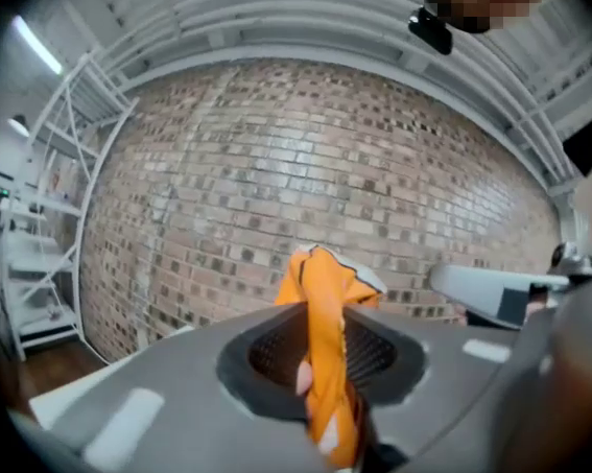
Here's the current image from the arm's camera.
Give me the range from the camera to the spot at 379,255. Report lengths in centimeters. 54.3
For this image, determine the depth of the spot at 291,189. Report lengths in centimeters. 58.5
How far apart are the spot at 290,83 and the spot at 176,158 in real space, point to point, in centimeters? 71.8
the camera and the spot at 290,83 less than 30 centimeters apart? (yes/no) No
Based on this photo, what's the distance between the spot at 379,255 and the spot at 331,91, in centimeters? 86.3
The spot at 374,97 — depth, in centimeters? 62.4
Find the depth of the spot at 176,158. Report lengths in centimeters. 62.3
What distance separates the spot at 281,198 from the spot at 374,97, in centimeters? 79.1
